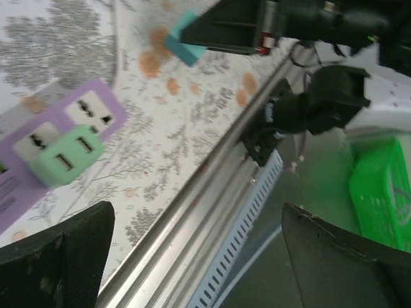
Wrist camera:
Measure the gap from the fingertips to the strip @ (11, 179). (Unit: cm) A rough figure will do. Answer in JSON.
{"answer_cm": 14}

